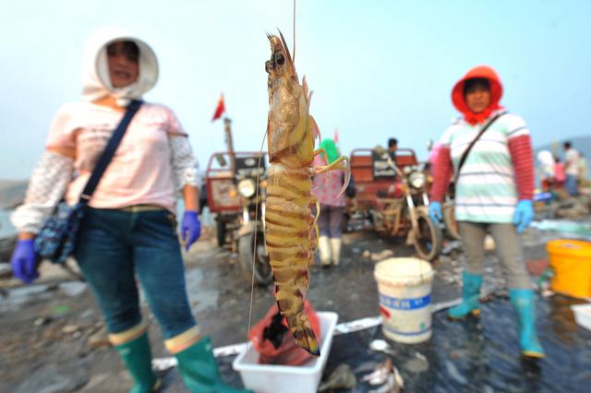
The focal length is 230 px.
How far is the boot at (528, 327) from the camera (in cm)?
120.5
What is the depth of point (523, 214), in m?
1.177
